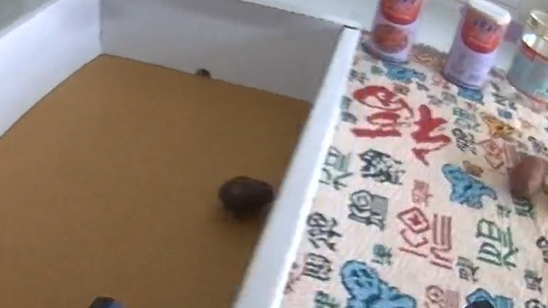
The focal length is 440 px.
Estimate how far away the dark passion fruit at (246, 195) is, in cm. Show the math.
Real span ≈ 3.4 cm
Edges: (240, 220), (251, 177)
Apparent span = √((251 - 240)² + (220 - 177)²) = 44 px
Depth = focal length × real span / apparent span = 440 × 3.4 / 44 = 34.0 cm
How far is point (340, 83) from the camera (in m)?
0.32
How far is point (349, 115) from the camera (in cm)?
46.2
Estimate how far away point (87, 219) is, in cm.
30.5
